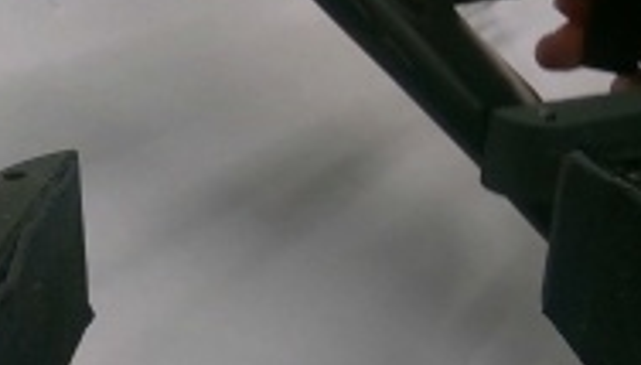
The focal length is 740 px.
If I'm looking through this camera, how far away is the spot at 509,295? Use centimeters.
33.2
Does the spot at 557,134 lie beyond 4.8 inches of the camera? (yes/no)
yes
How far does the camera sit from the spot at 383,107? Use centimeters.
33.1
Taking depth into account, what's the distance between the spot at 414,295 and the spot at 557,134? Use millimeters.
140
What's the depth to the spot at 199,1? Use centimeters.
28.6
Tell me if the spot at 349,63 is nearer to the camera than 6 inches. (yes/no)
no
